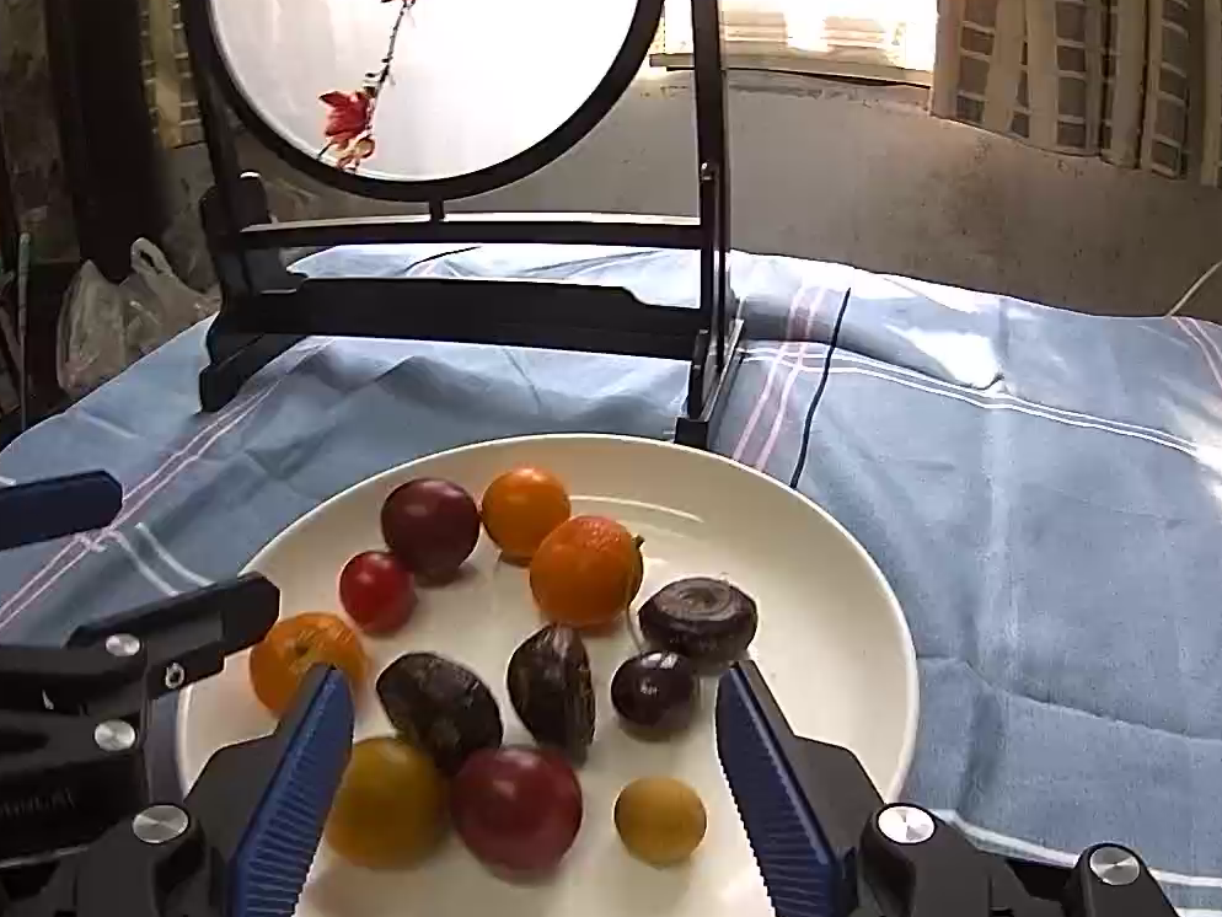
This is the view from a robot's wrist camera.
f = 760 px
What would you say the width of the red tomato at pixel x=379, y=593 is?
a: 3.0cm
b: 4.9cm
c: 1.8cm
a
The big mandarin at pixel x=583, y=577 — how wide is it in reality?
a: 9.4cm
b: 13.6cm
c: 4.4cm
d: 6.4cm
c
How far do you reckon the red tomato at pixel x=379, y=593 is from the big mandarin at pixel x=583, y=577?
a: 7.9cm
b: 16.4cm
c: 33.9cm
d: 3.8cm
a
